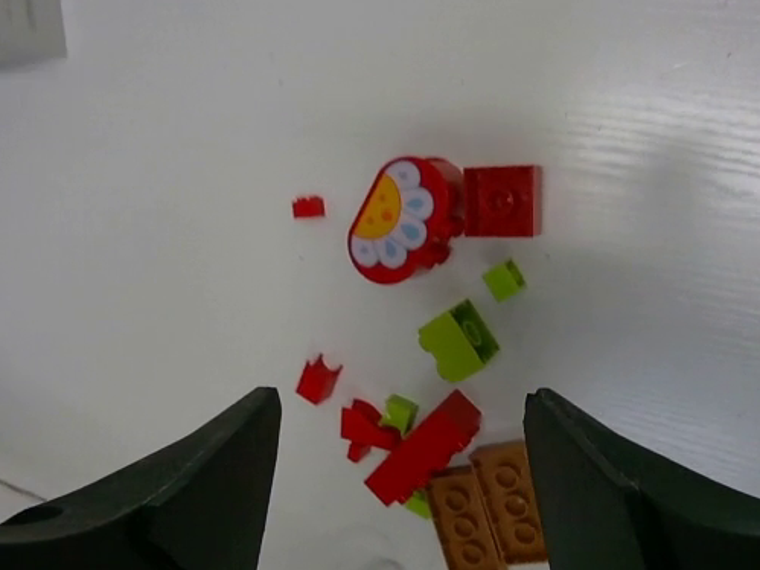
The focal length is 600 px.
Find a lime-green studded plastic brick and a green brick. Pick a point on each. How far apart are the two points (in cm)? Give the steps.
Lime-green studded plastic brick: at (459, 339), depth ~ 27.8 cm
Green brick: at (402, 410), depth ~ 32.3 cm
Difference in the image plane ~ 4.8 cm
Depth difference = 32.3 - 27.8 = 4.5 cm
Total distance = sqrt(difference in the image plane**2 + depth difference**2) = sqrt(4.8**2 + 4.5**2) = 6.6 cm
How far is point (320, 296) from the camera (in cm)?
33.8
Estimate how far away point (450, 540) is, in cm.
33.1
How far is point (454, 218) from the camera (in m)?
0.28
